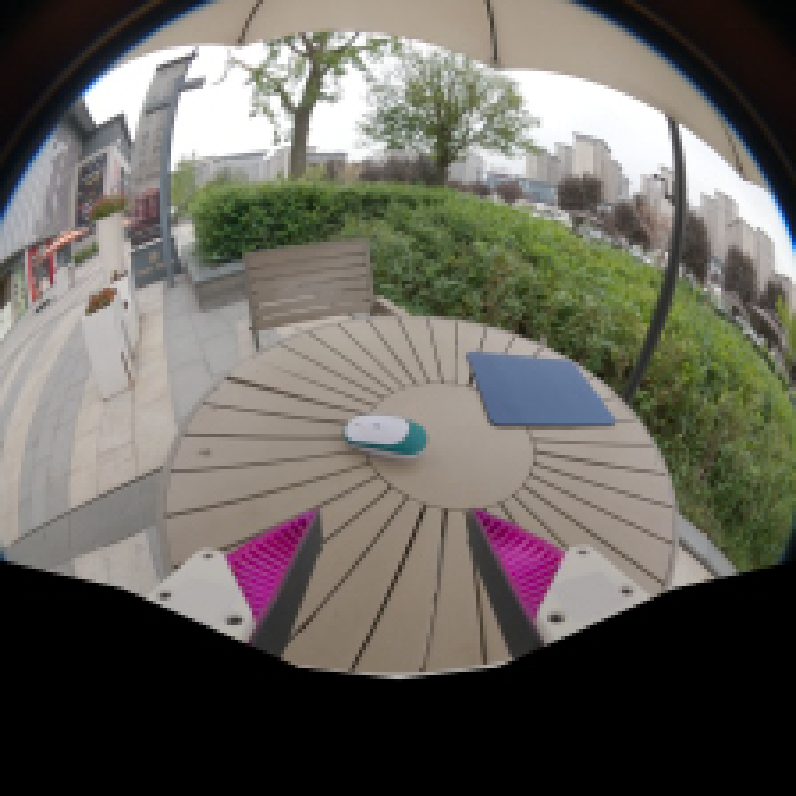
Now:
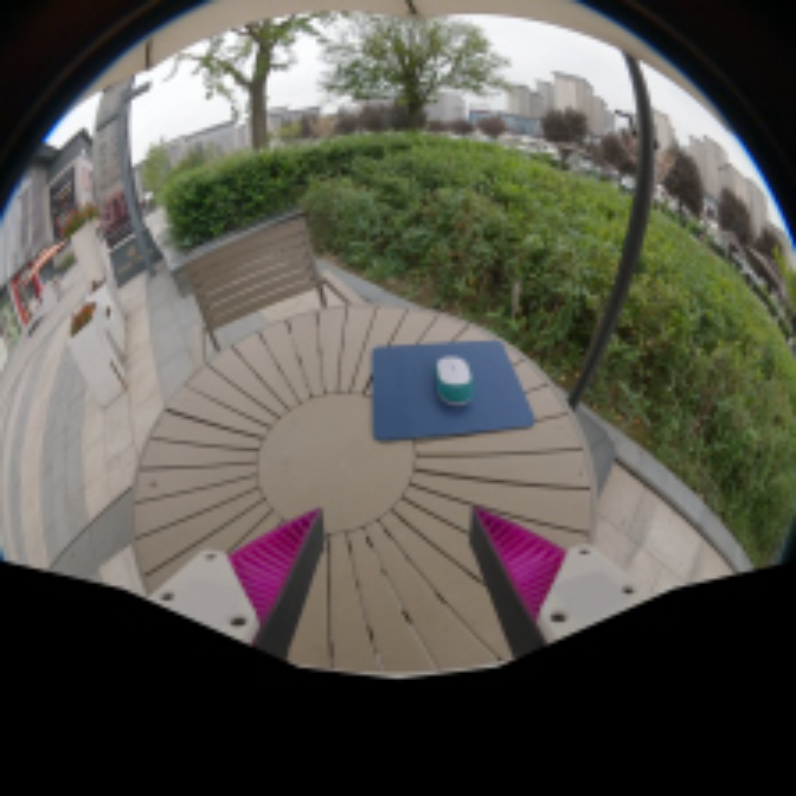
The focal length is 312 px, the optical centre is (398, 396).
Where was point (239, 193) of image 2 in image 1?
[275, 219]
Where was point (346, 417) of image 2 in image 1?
[457, 404]
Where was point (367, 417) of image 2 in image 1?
[478, 406]
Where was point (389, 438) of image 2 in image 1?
[506, 424]
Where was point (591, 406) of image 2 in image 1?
hidden
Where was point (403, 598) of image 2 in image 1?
hidden
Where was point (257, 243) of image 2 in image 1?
[319, 253]
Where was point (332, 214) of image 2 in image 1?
hidden
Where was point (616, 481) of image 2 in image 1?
hidden
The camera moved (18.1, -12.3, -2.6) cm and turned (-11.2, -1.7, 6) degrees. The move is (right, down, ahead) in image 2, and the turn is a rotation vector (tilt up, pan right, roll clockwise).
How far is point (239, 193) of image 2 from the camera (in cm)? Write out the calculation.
Match in image 1: (275, 219)
Lens distortion: too large to triangulate
Depth by eye ≈ 235.5 cm
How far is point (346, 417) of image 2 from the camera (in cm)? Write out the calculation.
Match in image 1: (457, 404)
Lens distortion: small
Without the rotation = (457, 404) rotated by (11.2, 1.7, -6) degrees = (465, 336)
Parallax in x = 465 - 346 = 119 px
Pixels from centre = 465 - 398 = 67 px
Depth = (focal length × move right - pixels from centre × move ahead) / parallax = (312 × 18.1 - 67 × (-2.6)) / 119 = (5647.2 - (-174.2)) / 119 = 5821.4 / 119 = 48.9 cm
